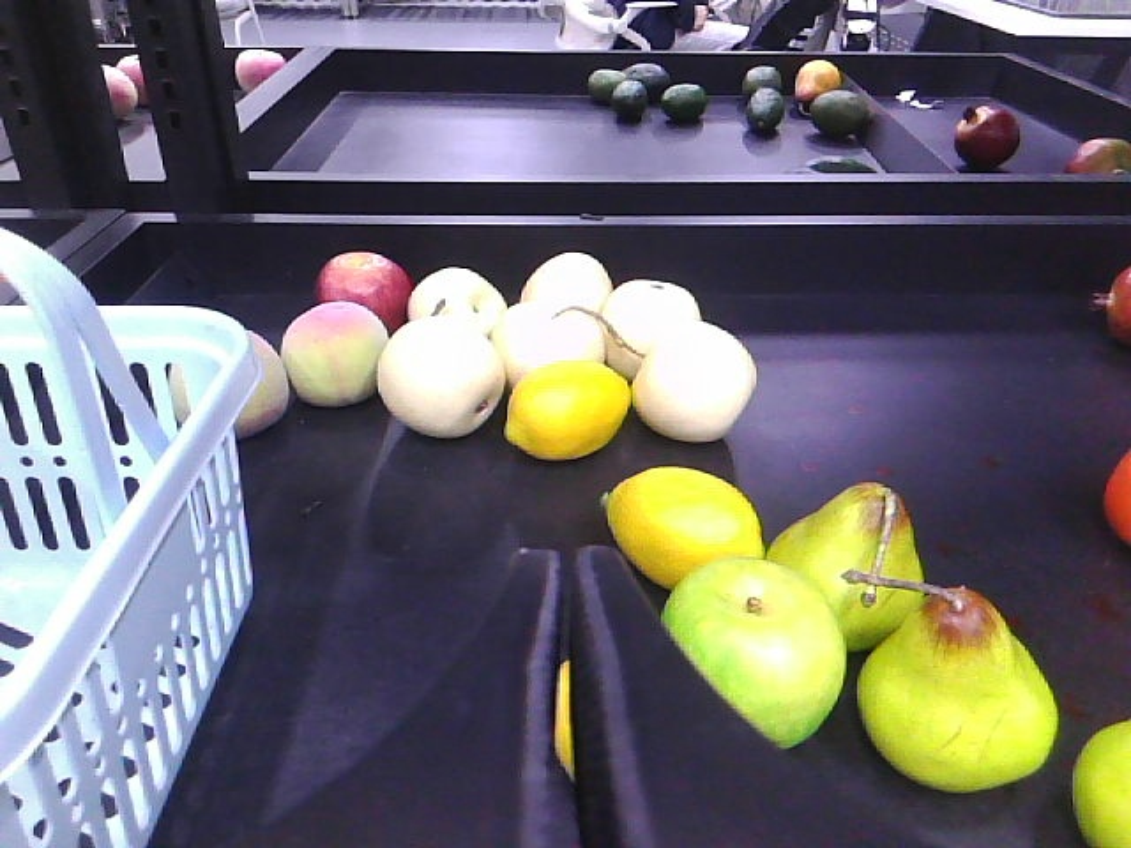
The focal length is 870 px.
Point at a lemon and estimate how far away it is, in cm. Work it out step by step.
Location: (677, 520)
Endpoints: (617, 542), (745, 499)
Size in the image = √((745 - 617)² + (542 - 499)²) = 135 px
Physical size ≈ 7.3 cm
Distance = focal length · physical size / size in the image = 870 · 7.3 / 135 = 47.0 cm
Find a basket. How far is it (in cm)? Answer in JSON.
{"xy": [124, 534], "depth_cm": 28.0}
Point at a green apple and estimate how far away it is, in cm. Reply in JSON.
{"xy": [1101, 772], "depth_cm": 33.9}
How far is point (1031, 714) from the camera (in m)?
0.352
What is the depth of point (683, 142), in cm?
127.9
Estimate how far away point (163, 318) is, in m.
0.419
